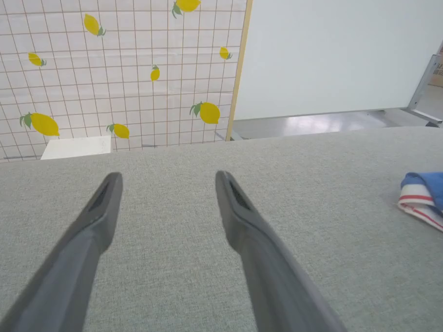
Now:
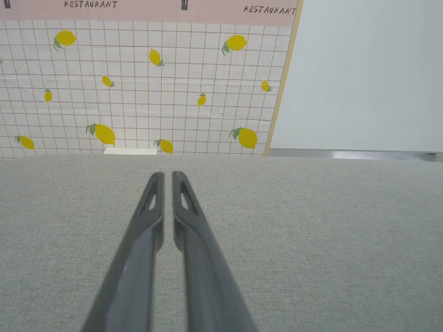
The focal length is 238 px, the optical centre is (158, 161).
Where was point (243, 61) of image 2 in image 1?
[197, 25]
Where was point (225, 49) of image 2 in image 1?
[175, 11]
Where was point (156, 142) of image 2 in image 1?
[108, 127]
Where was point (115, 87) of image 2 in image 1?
[47, 67]
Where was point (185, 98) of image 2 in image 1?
[136, 74]
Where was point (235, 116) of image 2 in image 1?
[194, 90]
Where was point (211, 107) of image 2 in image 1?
[166, 82]
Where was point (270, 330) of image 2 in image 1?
out of view
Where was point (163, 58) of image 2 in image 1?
[102, 26]
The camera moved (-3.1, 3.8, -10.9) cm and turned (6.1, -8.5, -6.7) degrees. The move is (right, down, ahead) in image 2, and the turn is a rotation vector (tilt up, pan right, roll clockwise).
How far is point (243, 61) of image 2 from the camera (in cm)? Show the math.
Same point in image 1: (197, 25)
Lens distortion: small
With the camera's turn undone = (197, 25) rotated by (-6.1, 8.5, 6.7) degrees = (246, 59)
Parallax in x = 246 − 243 = 3 px, too small to triangulate
Depth ≈ 83.8 cm
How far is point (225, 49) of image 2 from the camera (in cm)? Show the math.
Same point in image 1: (175, 11)
Lens distortion: small
With the camera's turn undone = (175, 11) rotated by (-6.1, 8.5, 6.7) degrees = (225, 46)
Parallax in y = 46 − 49 = -3 px, too small to triangulate
Depth ≈ 82.1 cm
